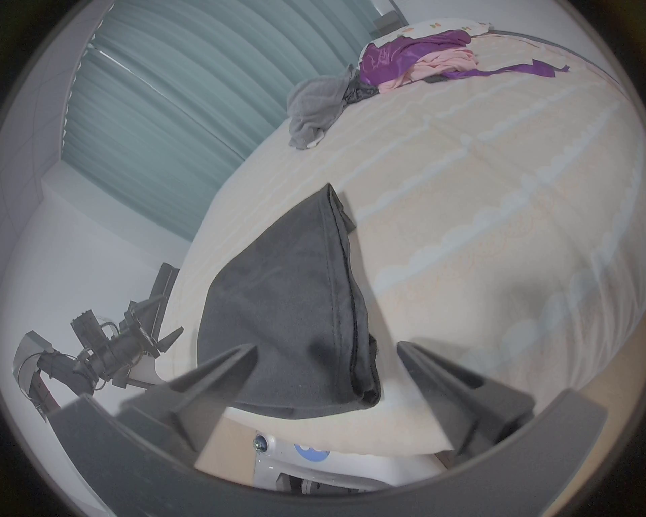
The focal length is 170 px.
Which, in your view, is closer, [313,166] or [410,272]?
[410,272]

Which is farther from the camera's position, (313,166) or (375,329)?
(313,166)

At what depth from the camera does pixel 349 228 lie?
6.62 inches

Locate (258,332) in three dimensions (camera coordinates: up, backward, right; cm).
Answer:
(-7.5, -16.4, -6.6)

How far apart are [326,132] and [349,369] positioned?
0.446m

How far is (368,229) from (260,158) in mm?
768

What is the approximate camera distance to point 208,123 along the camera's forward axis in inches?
42.79

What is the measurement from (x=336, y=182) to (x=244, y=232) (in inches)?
9.54

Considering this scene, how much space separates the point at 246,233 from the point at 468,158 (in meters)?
0.384

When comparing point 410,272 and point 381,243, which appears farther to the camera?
point 381,243

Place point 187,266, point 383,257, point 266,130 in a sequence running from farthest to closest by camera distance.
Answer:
point 266,130 → point 187,266 → point 383,257

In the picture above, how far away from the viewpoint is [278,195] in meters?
0.337

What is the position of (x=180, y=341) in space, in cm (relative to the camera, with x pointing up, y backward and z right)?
(-24.4, -39.7, -42.3)

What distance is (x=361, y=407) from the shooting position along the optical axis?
0.087 metres

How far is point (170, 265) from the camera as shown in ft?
6.221

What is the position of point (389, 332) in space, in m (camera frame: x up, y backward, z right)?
(-0.050, -0.108, 0.045)

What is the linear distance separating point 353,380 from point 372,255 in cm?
9.6

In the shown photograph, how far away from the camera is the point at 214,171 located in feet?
4.835

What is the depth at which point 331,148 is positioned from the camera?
0.943ft

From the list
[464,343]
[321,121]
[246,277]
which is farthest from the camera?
[321,121]

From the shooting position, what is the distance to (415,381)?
2.88 inches

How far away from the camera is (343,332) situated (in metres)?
0.111

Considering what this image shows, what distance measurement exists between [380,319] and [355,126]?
0.336m
